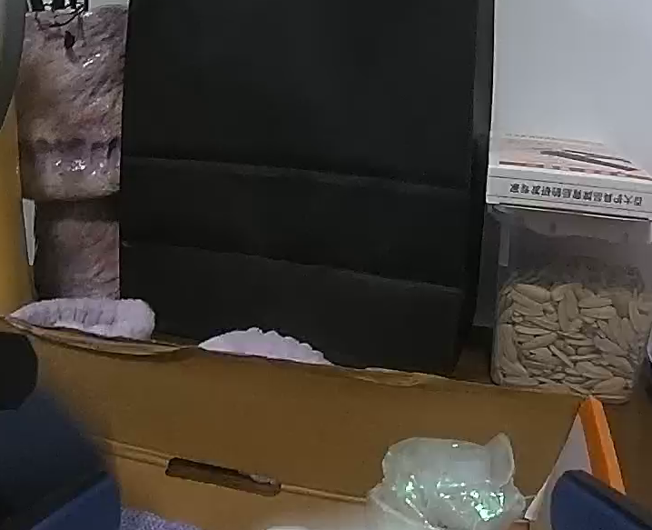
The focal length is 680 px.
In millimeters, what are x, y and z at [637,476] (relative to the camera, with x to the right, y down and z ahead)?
(168, 112, 324)

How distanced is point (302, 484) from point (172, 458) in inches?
2.69

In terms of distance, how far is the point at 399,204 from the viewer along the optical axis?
1.365 ft

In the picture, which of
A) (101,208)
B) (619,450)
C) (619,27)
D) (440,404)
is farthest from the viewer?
(101,208)

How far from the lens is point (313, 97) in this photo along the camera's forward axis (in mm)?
421

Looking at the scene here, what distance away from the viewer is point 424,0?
0.376m

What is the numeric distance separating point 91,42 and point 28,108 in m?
0.068

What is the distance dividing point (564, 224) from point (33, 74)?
0.382 meters

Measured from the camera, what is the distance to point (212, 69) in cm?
44.2

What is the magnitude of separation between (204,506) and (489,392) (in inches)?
5.48

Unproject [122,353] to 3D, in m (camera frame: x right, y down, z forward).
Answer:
(-0.098, 0.041, 0.312)

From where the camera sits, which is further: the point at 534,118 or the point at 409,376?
the point at 534,118

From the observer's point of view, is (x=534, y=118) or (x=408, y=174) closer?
(x=408, y=174)

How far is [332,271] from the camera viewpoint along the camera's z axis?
442 millimetres

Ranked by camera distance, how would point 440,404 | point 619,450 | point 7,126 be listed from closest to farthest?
point 440,404 → point 619,450 → point 7,126

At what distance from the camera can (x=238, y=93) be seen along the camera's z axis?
0.440 m

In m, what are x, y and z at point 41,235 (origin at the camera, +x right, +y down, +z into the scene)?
(-0.226, -0.025, 0.507)

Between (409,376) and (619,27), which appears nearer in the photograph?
(409,376)

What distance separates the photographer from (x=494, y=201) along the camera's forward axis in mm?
348

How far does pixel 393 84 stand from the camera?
399 millimetres

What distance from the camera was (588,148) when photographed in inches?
17.25

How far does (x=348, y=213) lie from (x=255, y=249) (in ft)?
0.236

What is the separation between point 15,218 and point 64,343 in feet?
0.480
